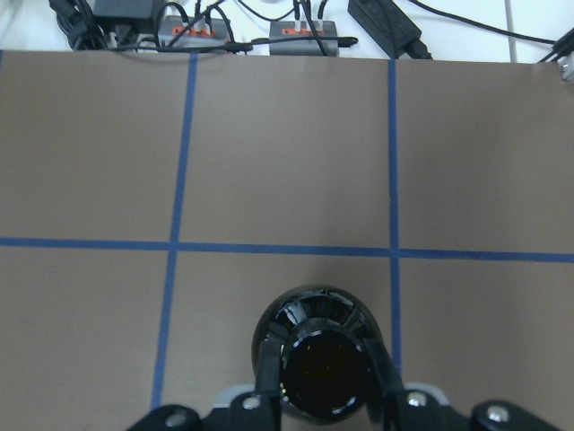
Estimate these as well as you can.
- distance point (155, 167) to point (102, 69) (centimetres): 14.4
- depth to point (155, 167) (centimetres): 47.2
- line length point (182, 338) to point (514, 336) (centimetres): 34.6
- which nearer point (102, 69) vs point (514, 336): point (514, 336)
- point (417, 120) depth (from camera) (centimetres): 48.7
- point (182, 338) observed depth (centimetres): 43.0
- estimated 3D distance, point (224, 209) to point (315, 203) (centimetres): 10.1
